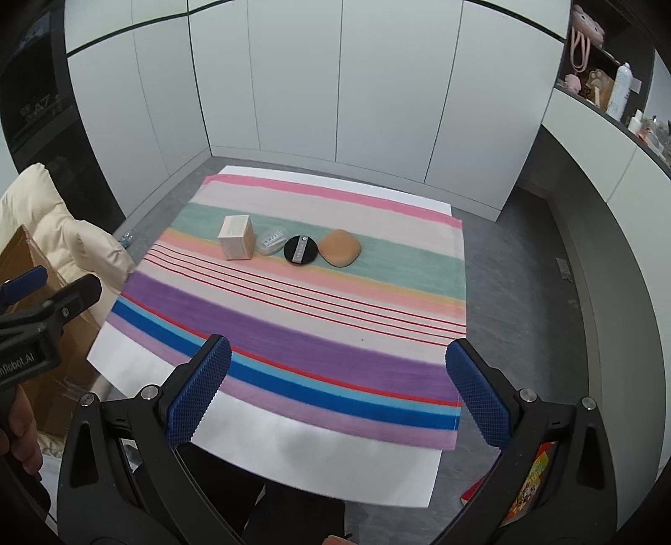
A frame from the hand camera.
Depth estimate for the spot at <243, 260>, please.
about 40 cm

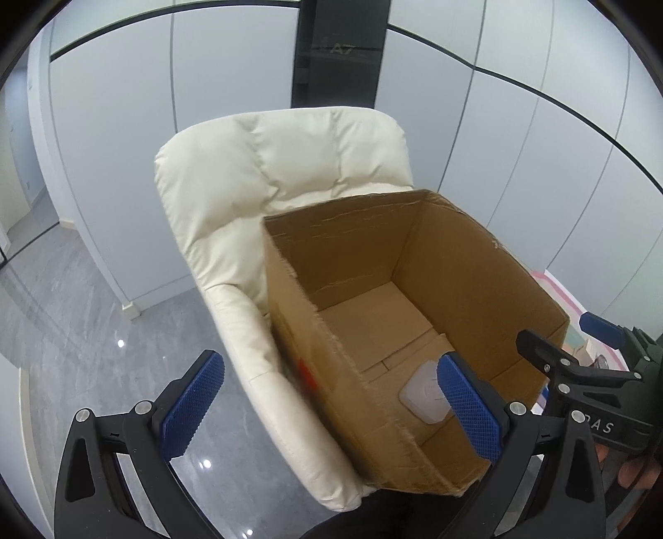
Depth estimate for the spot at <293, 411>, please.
about 23 cm

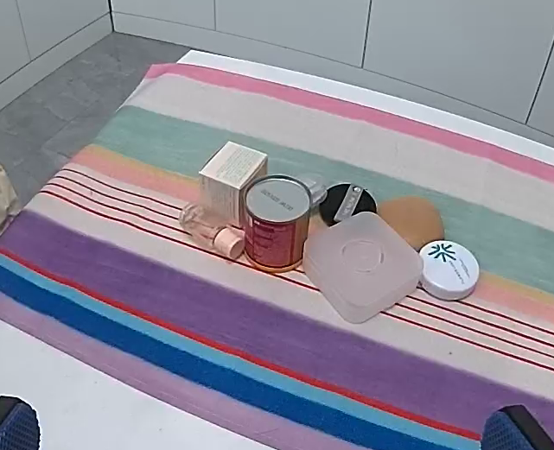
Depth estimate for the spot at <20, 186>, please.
about 118 cm

